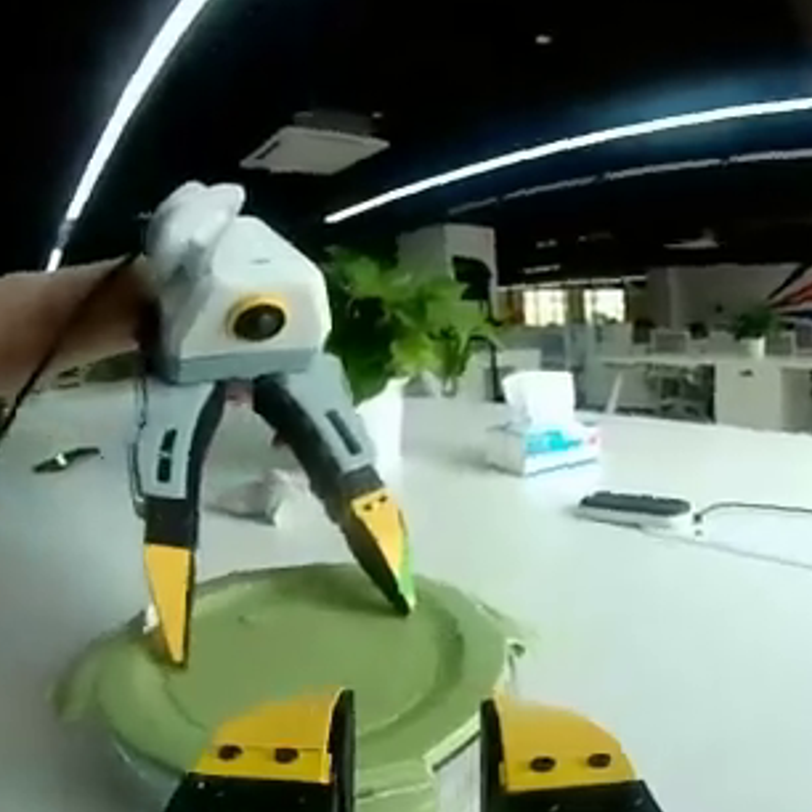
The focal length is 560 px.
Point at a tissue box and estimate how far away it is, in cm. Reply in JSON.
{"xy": [518, 447], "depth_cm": 74.2}
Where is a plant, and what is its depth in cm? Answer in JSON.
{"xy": [407, 322], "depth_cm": 68.8}
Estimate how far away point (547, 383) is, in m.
0.804
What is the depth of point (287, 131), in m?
3.522
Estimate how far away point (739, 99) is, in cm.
299.9
